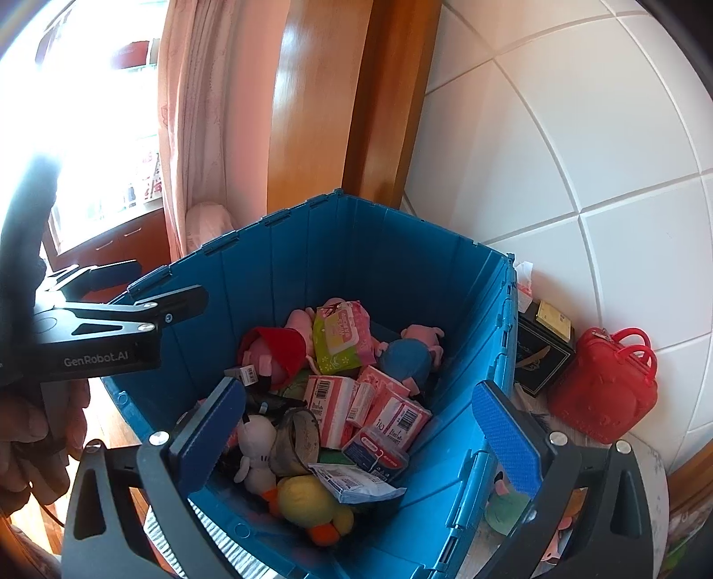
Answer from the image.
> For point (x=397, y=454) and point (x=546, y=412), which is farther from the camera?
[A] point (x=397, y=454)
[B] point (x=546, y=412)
B
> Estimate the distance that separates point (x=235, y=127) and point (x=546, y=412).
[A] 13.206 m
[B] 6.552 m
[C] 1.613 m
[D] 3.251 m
C
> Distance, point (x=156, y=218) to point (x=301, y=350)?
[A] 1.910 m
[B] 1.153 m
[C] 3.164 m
B
